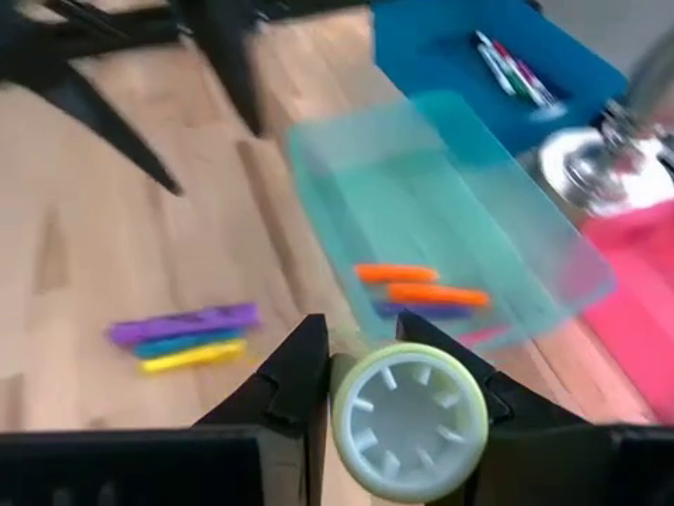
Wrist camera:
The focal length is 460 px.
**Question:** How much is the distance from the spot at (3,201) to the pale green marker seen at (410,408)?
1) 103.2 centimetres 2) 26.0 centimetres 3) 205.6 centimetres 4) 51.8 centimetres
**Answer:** 4

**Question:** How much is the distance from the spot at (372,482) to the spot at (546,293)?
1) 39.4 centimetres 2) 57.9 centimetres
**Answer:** 1

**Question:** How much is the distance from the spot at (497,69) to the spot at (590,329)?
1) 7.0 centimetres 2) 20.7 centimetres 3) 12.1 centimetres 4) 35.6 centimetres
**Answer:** 4

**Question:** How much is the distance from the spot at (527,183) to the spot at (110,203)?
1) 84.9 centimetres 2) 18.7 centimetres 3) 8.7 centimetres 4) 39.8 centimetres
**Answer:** 4

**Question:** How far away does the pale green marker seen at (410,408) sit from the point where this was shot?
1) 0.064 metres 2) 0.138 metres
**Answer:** 1

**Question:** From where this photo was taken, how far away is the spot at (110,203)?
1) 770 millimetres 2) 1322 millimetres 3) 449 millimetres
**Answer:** 3

